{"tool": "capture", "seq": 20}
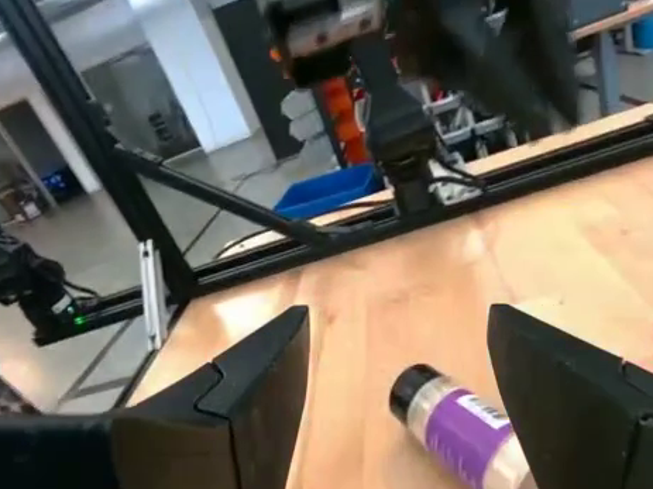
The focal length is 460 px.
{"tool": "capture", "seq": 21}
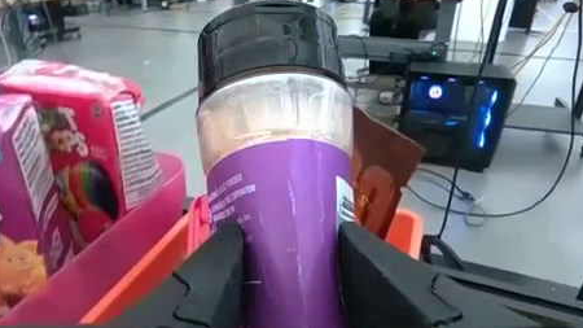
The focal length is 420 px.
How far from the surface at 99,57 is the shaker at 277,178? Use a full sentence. Between the shaker at 277,178 and the surface at 99,57, the distance is 438.6 cm.
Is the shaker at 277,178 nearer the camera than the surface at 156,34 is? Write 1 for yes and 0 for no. 1
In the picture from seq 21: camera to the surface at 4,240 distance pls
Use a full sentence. The photo places the surface at 4,240 at a depth of 15.6 cm.
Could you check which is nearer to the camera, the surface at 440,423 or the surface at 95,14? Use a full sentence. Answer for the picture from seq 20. Between the surface at 440,423 and the surface at 95,14, the one that comes first in depth is the surface at 440,423.
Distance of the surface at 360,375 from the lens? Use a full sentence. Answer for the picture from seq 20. In camera coordinates, the surface at 360,375 has a depth of 39.9 cm.
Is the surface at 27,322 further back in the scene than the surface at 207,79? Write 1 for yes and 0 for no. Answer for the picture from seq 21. 1
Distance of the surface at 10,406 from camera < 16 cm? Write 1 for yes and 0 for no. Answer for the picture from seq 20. 0
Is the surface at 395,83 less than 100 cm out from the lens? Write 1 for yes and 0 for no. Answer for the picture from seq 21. 0
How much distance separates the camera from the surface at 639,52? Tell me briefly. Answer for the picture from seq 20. The surface at 639,52 is at a depth of 357.6 cm.
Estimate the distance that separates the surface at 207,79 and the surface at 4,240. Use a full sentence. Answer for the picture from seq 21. A string stretched from the surface at 207,79 to the surface at 4,240 would measure 11.6 cm.
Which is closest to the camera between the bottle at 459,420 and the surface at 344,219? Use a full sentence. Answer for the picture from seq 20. Between the surface at 344,219 and the bottle at 459,420, the nearer to the camera turns out to be the bottle at 459,420.
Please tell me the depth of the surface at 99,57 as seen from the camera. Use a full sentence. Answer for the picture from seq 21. Judging by eye, the surface at 99,57 is 392.0 cm from the camera.
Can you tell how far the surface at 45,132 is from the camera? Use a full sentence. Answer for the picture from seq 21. The camera sees the surface at 45,132 at a depth of 19.8 cm.
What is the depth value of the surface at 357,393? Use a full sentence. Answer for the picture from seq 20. The distance between the lens and the surface at 357,393 is 38.1 cm.
